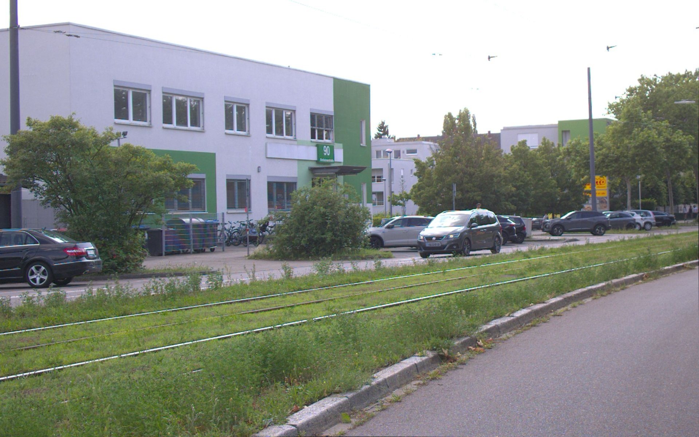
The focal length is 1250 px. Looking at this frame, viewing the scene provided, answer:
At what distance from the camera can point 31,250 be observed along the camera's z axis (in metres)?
29.8

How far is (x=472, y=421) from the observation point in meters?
8.68

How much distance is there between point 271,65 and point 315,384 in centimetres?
5482

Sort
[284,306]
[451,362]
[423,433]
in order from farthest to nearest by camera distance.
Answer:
[284,306] → [451,362] → [423,433]

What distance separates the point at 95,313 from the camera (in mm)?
18374

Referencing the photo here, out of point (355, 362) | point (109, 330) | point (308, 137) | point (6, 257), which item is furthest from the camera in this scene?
point (308, 137)

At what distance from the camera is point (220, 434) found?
23.4ft

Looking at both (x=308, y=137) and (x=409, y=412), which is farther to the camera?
(x=308, y=137)

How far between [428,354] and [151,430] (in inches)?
187

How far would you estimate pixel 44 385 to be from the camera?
10997 mm

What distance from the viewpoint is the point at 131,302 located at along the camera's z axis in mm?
19771

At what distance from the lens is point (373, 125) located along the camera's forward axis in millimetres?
75527

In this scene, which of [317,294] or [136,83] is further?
[136,83]

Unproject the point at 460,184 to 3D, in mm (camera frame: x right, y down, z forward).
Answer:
(7249, -1891, 79567)

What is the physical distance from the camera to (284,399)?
8.72 meters

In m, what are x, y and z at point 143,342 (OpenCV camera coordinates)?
(-2.37, 1.48, 14.48)

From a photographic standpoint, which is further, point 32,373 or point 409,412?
point 32,373

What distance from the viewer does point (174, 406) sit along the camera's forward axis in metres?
7.93

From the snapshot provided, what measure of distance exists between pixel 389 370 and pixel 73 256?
2030 cm

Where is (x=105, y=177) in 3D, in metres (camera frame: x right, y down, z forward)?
(-6.98, -1.04, 35.94)

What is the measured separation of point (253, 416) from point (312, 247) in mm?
38717

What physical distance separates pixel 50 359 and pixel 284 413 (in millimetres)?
5270

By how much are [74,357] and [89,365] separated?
2.40ft
